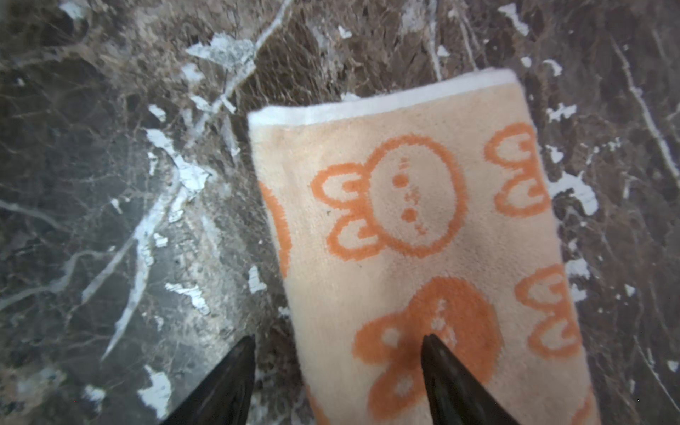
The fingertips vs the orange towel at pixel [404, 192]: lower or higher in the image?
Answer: lower
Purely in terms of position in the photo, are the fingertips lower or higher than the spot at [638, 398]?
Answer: higher
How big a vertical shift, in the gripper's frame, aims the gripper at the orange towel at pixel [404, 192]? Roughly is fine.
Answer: up: 0.05 meters
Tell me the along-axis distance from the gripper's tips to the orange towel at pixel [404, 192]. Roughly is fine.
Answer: approximately 0.03 meters
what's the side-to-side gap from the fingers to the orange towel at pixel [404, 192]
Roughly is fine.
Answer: right: 0.03 meters
